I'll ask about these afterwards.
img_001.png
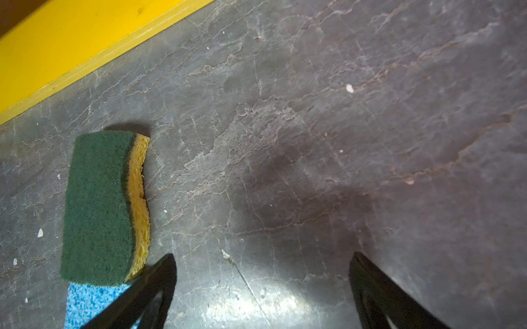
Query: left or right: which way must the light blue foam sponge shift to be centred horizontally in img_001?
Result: right
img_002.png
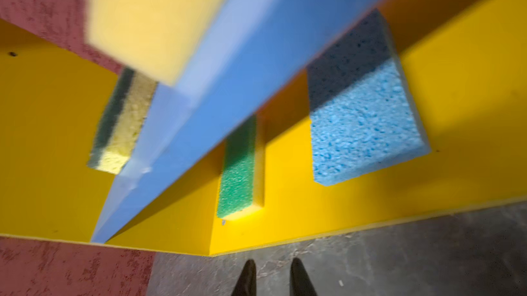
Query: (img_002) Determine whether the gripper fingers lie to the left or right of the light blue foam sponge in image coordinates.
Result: left
